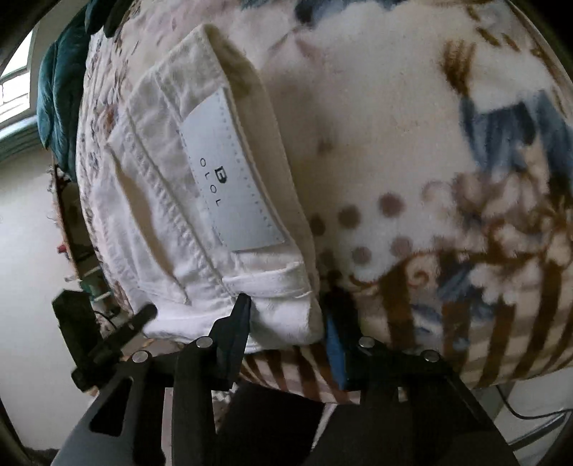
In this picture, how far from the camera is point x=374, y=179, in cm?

Around 8.4cm.

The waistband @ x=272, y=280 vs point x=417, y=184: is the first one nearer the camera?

no

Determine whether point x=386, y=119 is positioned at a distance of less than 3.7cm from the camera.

no

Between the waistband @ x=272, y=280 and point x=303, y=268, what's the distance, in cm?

Around 1.6cm.

